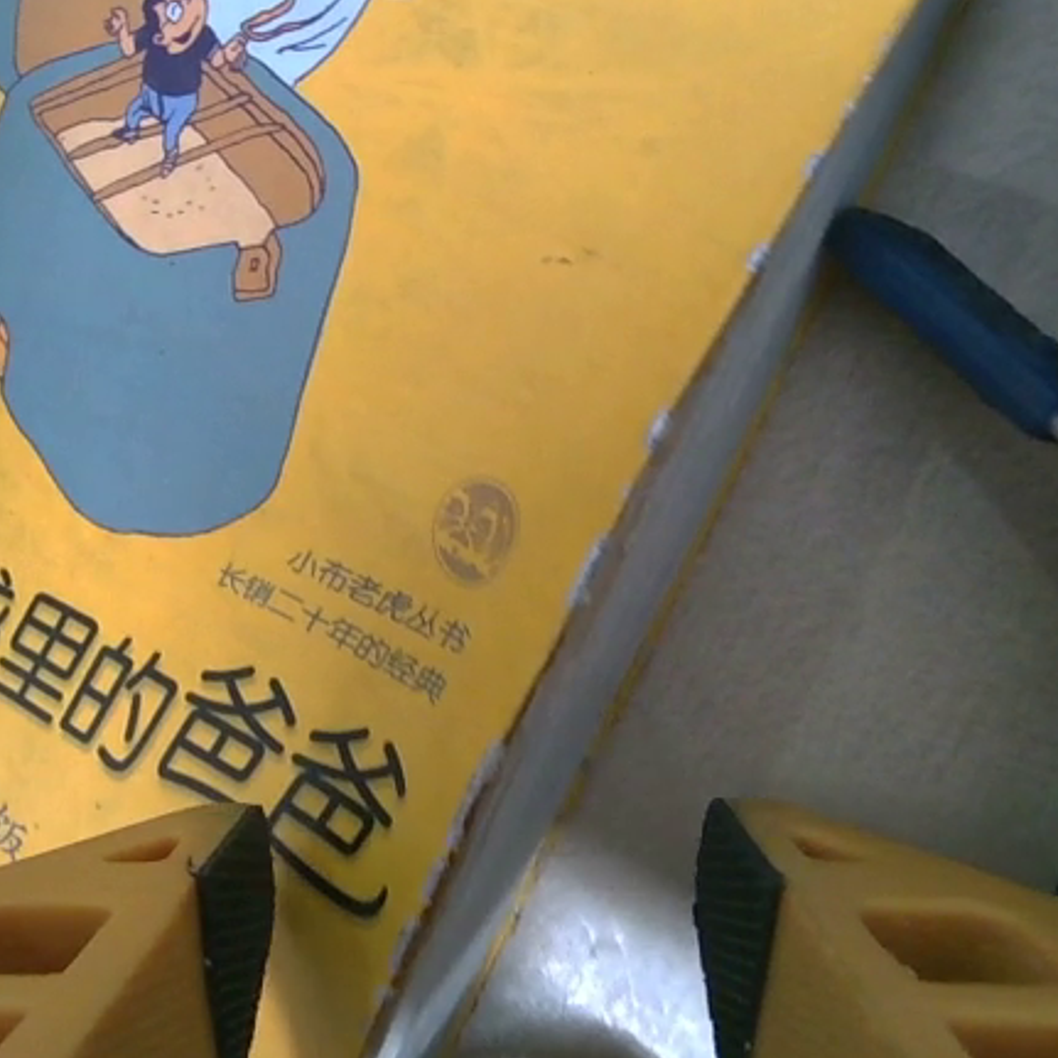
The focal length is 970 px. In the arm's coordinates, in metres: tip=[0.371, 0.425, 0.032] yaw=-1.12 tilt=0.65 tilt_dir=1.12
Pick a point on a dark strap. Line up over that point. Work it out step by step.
Dark strap: pixel (965, 347)
Going straight down, the gripper lands at: (487, 846)
Error right in the picture ≈ 0.042 m
Error up in the picture ≈ 0.046 m
Picture right, in the arm's axes = (cos(yaw), sin(yaw)) = (cos(-1.12), sin(-1.12)) = (0.436, -0.900)
Picture up, in the arm's axes = (-sin(yaw), cos(yaw)) = (0.900, 0.436)
Move = error right × picture right + error up × picture up = 0.042 × (0.436, -0.900) + 0.046 × (0.900, 0.436) = (0.060, -0.018) m
New position = tip + move = (0.371, 0.425) + (0.060, -0.018) = (0.431, 0.407) m
Distance to move = √(0.060² + (-0.018)²) = 0.063 m
Lined up before moving (within 0.02 m)? 0.063 ≥ 0.02, so no
